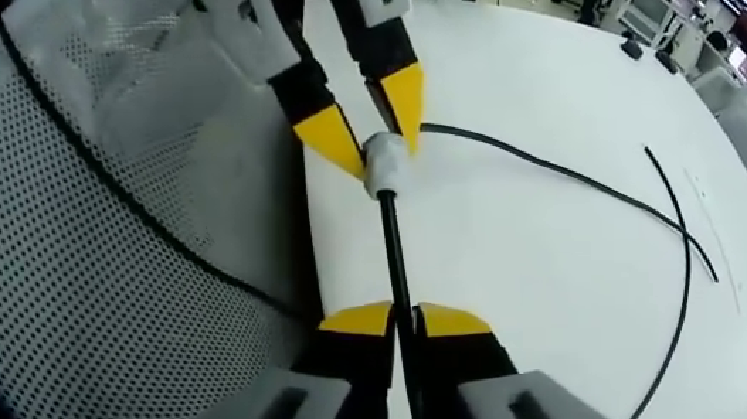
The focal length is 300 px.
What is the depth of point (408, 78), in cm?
13.0
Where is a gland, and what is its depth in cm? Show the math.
Position in the image: (383, 163)
Edges: (366, 164), (407, 164)
Apparent size = 407 - 366 = 41 px
Physical size: about 1.8 cm
Distance = focal length * physical size / apparent size = 300 * 1.8 / 41 = 13.2 cm
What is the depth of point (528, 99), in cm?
35.4
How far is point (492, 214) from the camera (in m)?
0.249
